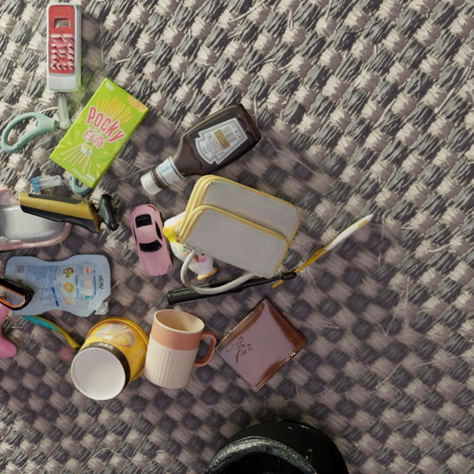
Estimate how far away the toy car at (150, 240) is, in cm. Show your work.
Edges: (141, 204), (160, 275)
True span ≈ 12.0 cm
Span in pixels = √((160 − 141)² + (275 − 204)²) = 73 px
Focal length ≈ 600 px
Depth = focal length × true span ÷ span in pixels = 600 × 12.0 ÷ 73 = 98.6 cm
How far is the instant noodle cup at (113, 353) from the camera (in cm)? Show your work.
Edges: (109, 316), (108, 400)
True span ≈ 14.0 cm
Span in pixels = √((109 − 108)² + (400 − 316)²) = 84 px
Depth = focal length × true span ÷ span in pixels = 600 × 14.0 ÷ 84 = 100.0 cm
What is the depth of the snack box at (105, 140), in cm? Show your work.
Edges: (127, 92), (70, 174)
True span ≈ 15.9 cm
Span in pixels = √((127 − 70)² + (174 − 92)²) = 100 px
Depth = focal length × true span ÷ span in pixels = 600 × 15.9 ÷ 100 = 95.4 cm
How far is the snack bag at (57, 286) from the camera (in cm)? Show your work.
Edges: (4, 277), (111, 277)
True span ≈ 18.5 cm
Span in pixels = 111 − 4 = 107 px
Depth = focal length × true span ÷ span in pixels = 600 × 18.5 ÷ 107 = 103.7 cm
